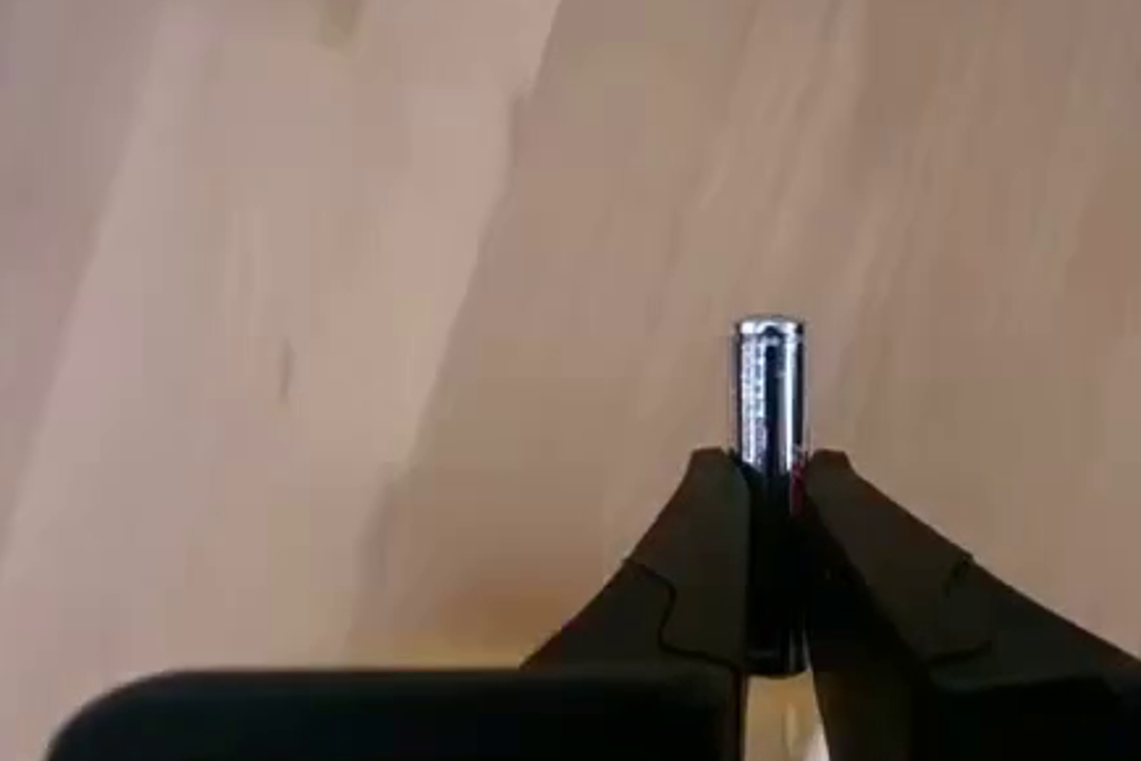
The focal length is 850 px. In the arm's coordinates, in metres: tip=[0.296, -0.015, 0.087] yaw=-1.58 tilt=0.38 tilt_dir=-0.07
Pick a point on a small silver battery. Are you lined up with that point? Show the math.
Small silver battery: pixel (764, 400)
Spot straight below the gripper: (729, 447)
Error right in the image: about -0.002 m
Error up in the image: about 0.014 m
Image right, in the arm's axes = (cos(yaw), sin(yaw)) = (cos(-1.58), sin(-1.58)) = (-0.009, -1.000)
Image up, in the arm's axes = (-sin(yaw), cos(yaw)) = (1.000, -0.009)
Move = error right * image right + error up * image up = -0.002 * (-0.009, -1.000) + 0.014 * (1.000, -0.009) = (0.014, 0.002) m
New position = tip + move = (0.296, -0.015) + (0.014, 0.002) = (0.310, -0.013) m
Length of the move = sqrt(0.014^2 + 0.002^2) = 0.014 m
Lined up (within 0.02 m)? 0.014 < 0.02, so yes
